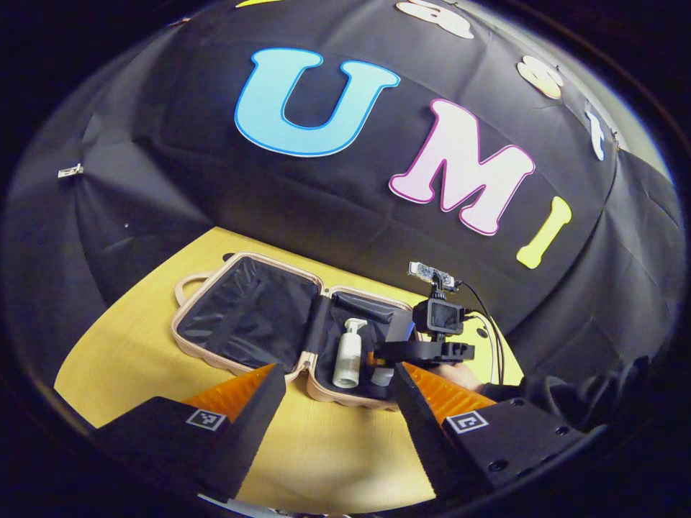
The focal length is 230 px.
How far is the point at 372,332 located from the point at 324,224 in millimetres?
333

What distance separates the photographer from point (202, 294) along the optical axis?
38.5 centimetres

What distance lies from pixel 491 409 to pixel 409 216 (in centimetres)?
55.6

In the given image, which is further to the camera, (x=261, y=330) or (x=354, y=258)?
(x=354, y=258)

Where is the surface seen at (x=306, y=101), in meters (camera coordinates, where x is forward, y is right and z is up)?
(0.391, -0.085, 0.392)

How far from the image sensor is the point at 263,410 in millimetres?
94

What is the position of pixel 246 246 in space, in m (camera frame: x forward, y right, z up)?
(0.666, -0.302, 0.045)

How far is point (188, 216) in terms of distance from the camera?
57.4 cm

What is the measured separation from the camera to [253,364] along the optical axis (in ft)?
1.007

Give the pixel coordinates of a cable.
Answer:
(494, 332)

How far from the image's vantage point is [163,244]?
578mm

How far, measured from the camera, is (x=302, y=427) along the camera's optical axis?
27.3 cm

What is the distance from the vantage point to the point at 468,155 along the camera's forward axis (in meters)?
0.468

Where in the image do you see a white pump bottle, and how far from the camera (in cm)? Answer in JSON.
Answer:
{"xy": [348, 354], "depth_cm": 40.4}

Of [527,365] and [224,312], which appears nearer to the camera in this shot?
[224,312]

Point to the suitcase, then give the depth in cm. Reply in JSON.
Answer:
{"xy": [273, 271], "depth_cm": 54.5}

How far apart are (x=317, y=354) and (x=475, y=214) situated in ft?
1.819

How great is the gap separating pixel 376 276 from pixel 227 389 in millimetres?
656

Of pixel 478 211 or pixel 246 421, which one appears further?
pixel 478 211

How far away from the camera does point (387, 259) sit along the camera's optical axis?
676 mm

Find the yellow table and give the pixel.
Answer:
(127,344)
